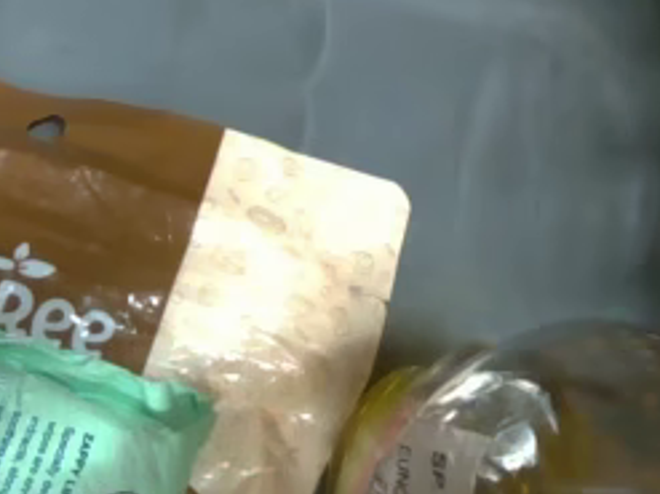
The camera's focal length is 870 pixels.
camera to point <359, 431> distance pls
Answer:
18.2cm
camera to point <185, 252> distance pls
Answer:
18.4cm
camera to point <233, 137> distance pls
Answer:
20.0cm
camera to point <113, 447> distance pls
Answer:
15.7cm
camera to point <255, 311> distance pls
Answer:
18.4cm
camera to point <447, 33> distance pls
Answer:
20.8cm
